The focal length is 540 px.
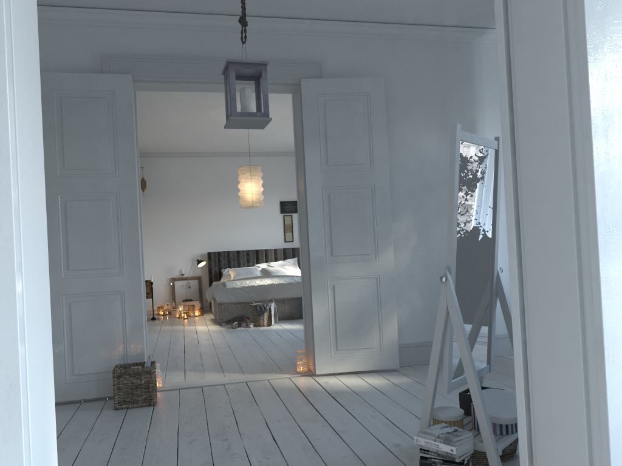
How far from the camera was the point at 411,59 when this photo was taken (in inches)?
179

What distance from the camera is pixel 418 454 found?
2343 mm

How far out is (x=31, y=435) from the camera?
1076 mm

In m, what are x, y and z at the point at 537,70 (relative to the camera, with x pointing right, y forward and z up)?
(0.62, 1.48, 0.48)

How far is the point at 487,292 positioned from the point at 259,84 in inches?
62.9

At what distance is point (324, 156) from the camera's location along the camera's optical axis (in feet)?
14.0

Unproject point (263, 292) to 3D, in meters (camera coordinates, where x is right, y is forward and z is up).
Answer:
(-0.67, 7.59, -0.70)

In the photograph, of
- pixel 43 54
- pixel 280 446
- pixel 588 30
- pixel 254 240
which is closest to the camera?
pixel 588 30

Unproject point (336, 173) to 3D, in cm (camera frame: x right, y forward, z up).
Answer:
(20, 425, 55)

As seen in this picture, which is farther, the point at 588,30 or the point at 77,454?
the point at 77,454

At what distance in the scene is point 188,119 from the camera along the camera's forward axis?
23.5 ft

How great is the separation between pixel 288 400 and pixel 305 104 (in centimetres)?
225

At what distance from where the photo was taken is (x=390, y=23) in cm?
440

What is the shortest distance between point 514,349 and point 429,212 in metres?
2.99

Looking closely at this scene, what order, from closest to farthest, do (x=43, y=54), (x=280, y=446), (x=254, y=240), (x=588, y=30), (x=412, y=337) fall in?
(x=588, y=30) < (x=280, y=446) < (x=43, y=54) < (x=412, y=337) < (x=254, y=240)

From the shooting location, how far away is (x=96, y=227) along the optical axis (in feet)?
12.6

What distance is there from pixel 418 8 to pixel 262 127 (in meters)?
1.94

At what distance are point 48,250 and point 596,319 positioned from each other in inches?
139

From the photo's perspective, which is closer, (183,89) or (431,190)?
(183,89)

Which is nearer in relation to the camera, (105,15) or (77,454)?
(77,454)

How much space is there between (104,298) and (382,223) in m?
2.16

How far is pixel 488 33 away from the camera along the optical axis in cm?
462

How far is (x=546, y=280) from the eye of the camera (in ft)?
4.88
